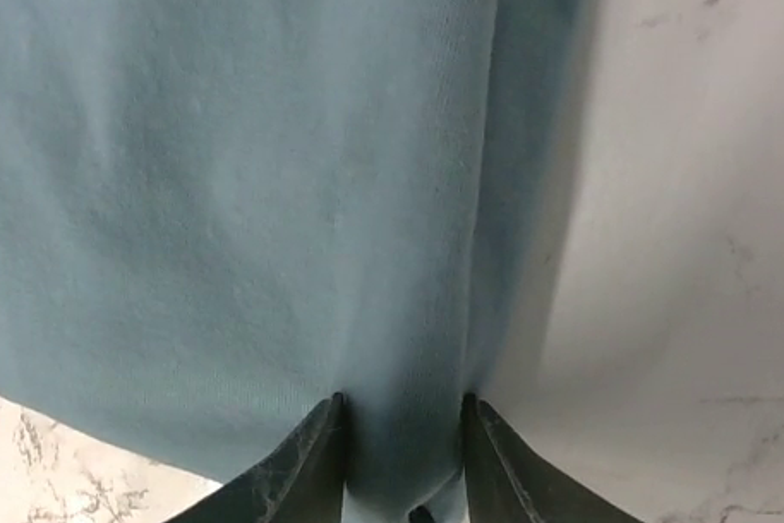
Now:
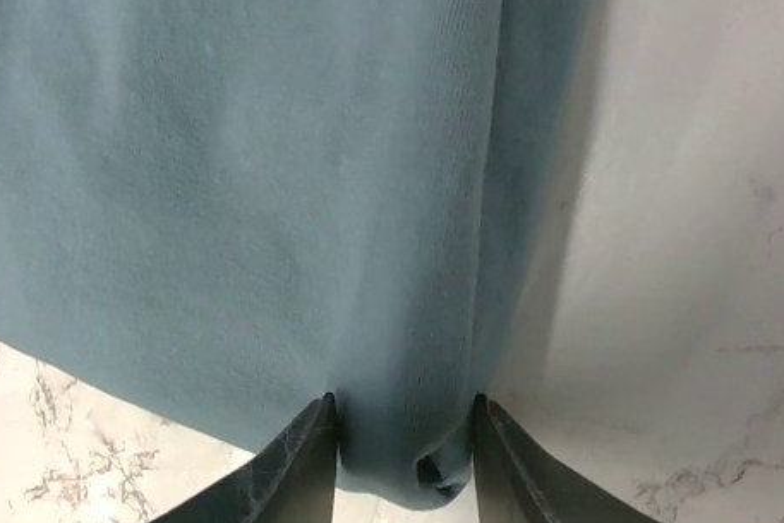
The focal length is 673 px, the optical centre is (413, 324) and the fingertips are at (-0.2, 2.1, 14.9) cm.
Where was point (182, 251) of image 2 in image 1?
[173, 303]
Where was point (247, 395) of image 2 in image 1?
[246, 436]
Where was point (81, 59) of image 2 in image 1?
[68, 113]
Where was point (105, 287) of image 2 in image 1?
[96, 338]
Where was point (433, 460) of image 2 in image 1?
[426, 508]
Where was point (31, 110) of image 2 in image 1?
[17, 162]
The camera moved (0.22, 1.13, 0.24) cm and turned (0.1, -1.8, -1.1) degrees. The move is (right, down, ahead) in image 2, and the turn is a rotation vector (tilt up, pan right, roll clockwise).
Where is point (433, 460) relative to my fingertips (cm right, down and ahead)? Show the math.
Same point in image 1: (426, 508)
Lens distortion: small
With the camera's turn undone = (426, 508) rotated by (-0.1, 1.8, 1.1) degrees = (444, 510)
Disparity in y = 510 - 460 = 50 px
Pixels from centre = 510 - 324 = 186 px
Depth = (focal length · move down - pixels from centre · move ahead) / disparity = (673 · 1.13 - 186 · 0.24) / 50 = (760.49 - 44.64) / 50 = 715.85 / 50 = 14.3 cm
Right of the camera = (x - centre x) · depth / focal length = (433 - 413) · 14.3 / 673 = 0.4 cm
Down from the camera = (y - centre y) · depth / focal length = (460 - 324) · 14.3 / 673 = 2.9 cm
Offset = (right, down, depth) - fingertips = (0.4, 2.9, 14.3) - (-0.2, 2.1, 14.9) = (0.6, 0.8, -0.6) cm
Between the fingers? yes
